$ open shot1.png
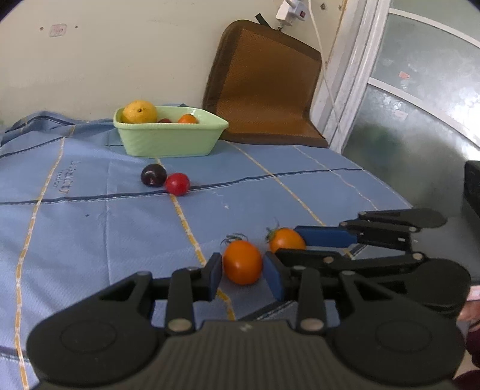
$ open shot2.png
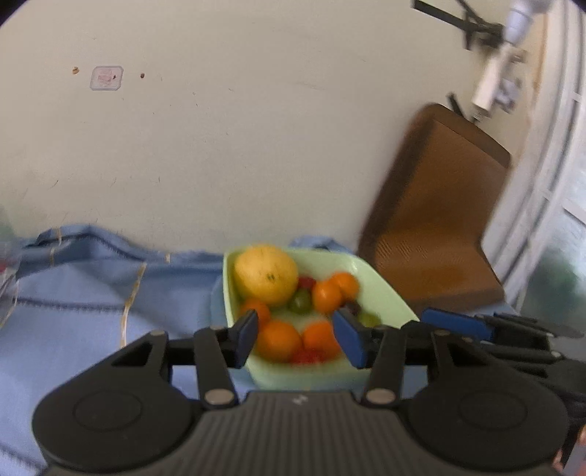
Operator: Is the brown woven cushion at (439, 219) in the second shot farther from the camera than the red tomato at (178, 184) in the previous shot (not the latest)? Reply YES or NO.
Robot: YES.
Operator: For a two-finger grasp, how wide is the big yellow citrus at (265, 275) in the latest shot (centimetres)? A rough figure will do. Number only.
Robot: 7
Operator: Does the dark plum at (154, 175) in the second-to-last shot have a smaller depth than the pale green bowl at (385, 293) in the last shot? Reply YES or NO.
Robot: YES.
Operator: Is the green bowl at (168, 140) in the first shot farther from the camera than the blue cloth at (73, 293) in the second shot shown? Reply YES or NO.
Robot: YES.
